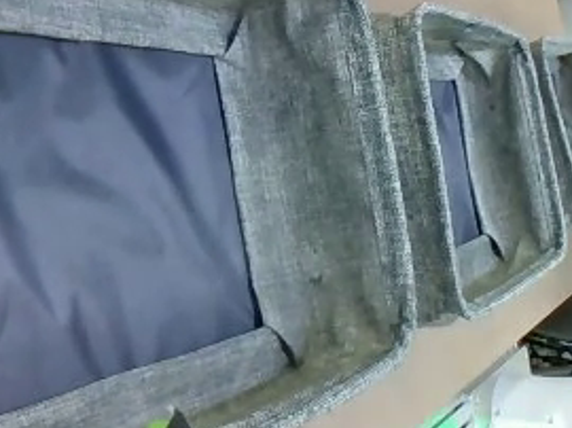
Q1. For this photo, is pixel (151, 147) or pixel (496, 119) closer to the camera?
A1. pixel (151, 147)

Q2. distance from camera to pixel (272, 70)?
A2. 45.4 centimeters

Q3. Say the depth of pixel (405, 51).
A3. 48.4 centimeters

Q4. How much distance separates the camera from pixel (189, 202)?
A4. 40.7 centimeters

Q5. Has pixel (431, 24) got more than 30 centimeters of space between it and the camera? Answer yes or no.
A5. yes

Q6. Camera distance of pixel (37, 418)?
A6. 30.7 centimeters

